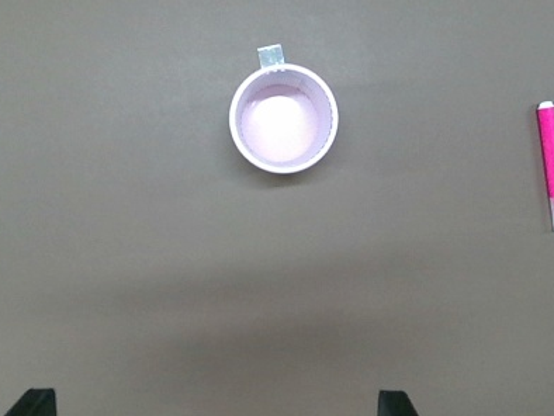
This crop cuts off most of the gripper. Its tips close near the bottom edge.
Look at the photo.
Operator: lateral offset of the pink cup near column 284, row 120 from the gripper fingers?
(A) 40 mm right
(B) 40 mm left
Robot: (A) 40 mm right
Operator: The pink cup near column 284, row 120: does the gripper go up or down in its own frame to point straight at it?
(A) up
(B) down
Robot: (A) up
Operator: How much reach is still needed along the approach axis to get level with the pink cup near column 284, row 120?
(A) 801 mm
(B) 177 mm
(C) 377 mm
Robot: (C) 377 mm
